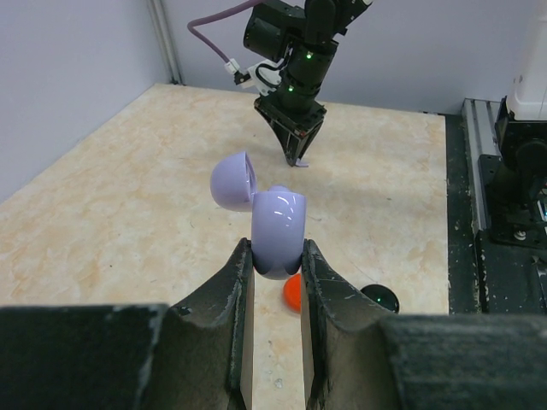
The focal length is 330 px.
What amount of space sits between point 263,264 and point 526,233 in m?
0.468

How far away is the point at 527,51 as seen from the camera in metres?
0.364

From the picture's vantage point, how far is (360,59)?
0.735 m

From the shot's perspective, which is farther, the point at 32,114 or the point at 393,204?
the point at 32,114

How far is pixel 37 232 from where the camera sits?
507 mm

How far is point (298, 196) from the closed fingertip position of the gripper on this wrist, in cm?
3.5

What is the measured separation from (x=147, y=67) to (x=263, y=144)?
1.380 ft

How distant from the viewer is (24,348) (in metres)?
0.032

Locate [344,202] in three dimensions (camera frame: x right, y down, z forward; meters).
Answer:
(0.104, -0.005, 0.522)

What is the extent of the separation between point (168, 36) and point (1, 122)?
0.454m

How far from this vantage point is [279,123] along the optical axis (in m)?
0.524

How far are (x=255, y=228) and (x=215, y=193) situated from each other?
0.021 m

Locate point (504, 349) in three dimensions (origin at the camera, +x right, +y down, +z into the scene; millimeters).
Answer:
(22, 14, 31)

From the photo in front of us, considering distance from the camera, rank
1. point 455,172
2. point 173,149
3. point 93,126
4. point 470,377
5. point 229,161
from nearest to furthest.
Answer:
point 470,377 → point 229,161 → point 455,172 → point 173,149 → point 93,126

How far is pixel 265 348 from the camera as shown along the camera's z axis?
0.366 metres

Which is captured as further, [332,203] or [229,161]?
[332,203]

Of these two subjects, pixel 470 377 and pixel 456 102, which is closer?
pixel 470 377

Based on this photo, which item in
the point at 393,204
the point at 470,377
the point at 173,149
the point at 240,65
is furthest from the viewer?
the point at 240,65

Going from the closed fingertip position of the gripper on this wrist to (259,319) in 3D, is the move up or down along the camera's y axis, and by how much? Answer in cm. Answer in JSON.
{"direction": "down", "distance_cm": 11.4}

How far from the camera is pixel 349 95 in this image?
797 mm

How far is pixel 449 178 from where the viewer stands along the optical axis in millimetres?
560

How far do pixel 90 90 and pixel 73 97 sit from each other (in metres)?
0.045

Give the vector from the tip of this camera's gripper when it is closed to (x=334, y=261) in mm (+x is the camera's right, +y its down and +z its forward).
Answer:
(74, 56, 293)

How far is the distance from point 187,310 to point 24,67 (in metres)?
0.683

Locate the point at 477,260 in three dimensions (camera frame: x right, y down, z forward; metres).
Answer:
(0.269, 0.075, 0.446)

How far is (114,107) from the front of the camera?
760 mm

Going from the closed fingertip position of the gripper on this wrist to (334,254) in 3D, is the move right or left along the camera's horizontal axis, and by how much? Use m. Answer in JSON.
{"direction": "right", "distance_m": 0.076}
